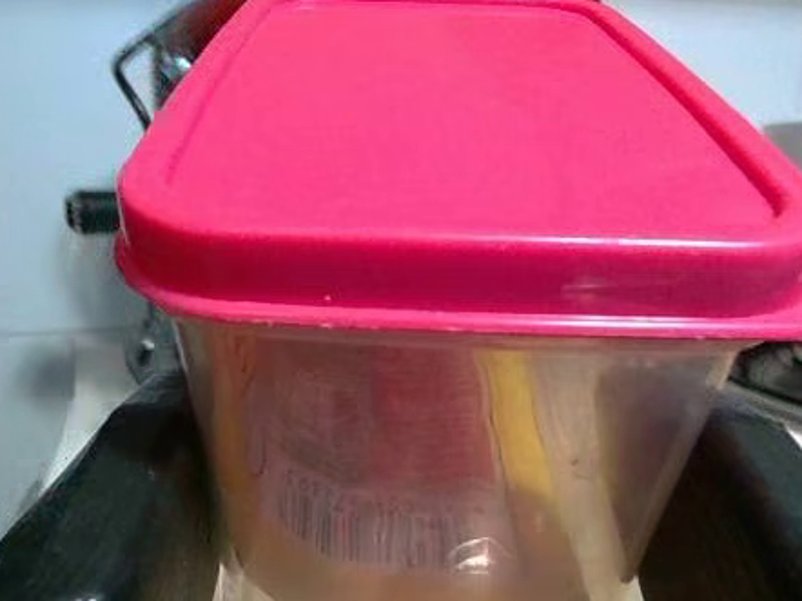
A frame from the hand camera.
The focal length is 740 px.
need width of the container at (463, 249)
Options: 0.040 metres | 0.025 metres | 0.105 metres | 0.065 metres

0.065 metres

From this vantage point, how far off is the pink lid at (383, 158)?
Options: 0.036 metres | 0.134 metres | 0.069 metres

0.069 metres

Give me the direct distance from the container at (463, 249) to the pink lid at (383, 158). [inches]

0.7 inches

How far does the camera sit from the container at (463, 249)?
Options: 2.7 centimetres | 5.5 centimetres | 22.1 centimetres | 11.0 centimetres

5.5 centimetres

